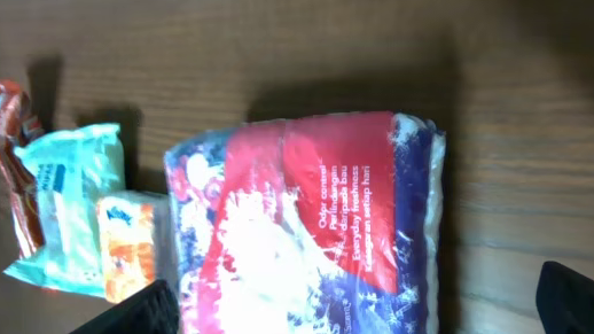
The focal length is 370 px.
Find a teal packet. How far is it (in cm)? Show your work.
Location: (72, 157)
Edges: (59, 289), (73, 129)
Apparent size = sqrt((73 - 59)^2 + (289 - 129)^2) = 161 px
Physical size: about 11.1 cm
Depth = focal length * physical size / apparent size = 370 * 11.1 / 161 = 25.5 cm
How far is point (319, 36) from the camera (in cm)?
19.4
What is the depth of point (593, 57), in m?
0.146
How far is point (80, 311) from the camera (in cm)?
31.2
